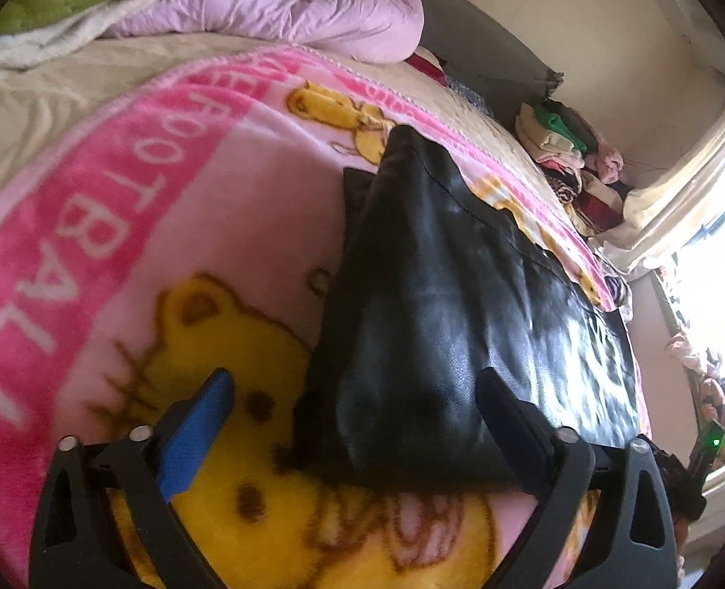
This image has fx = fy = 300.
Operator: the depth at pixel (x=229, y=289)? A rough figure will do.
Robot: 14 cm.
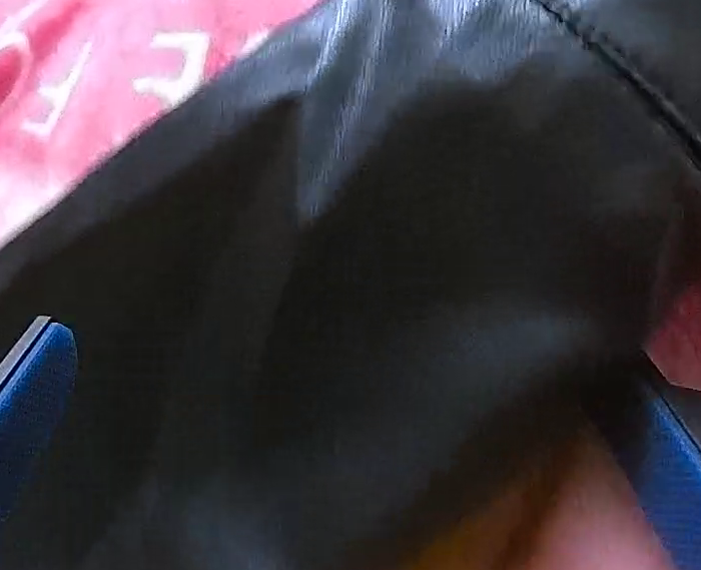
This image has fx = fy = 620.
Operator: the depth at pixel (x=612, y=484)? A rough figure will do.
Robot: 10 cm.
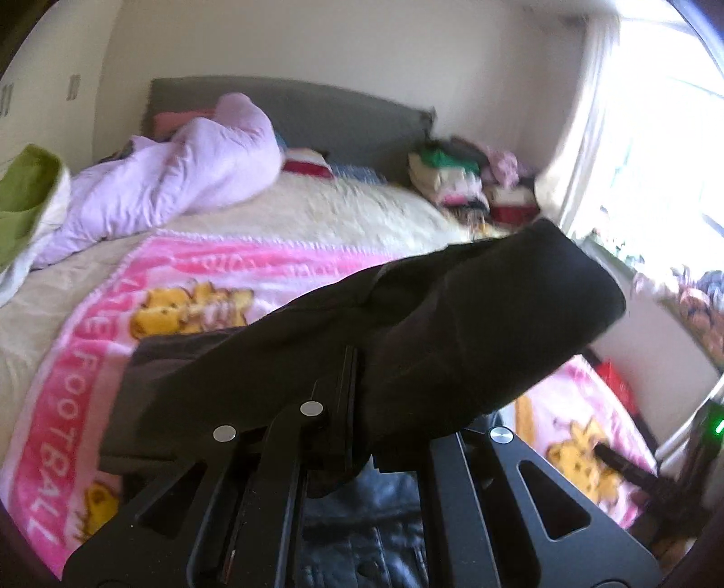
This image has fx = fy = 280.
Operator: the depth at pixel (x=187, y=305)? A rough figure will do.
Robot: 39 cm.
